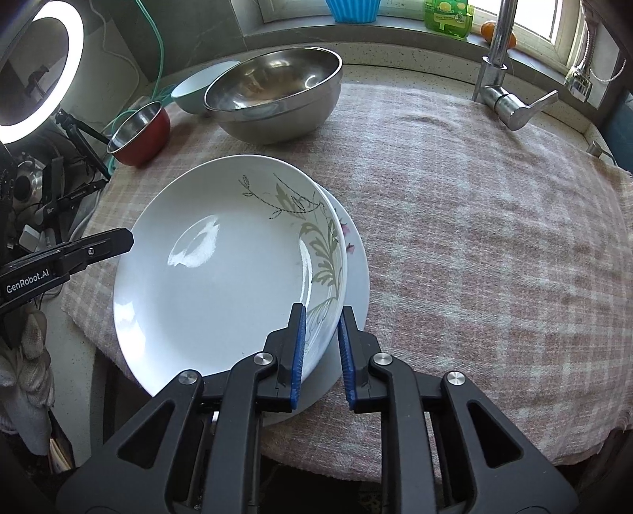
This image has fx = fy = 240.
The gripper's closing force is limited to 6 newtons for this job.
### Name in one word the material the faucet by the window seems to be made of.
Metal

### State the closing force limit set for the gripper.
The closing force limit is 6 newtons.

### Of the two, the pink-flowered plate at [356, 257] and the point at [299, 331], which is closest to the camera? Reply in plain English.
the point at [299, 331]

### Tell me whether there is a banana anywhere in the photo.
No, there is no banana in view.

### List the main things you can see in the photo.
I can see white dishes with plant designs, several bowls, a checked cloth, a faucet, a ring light, a green bottle, a glove and the black gripper.

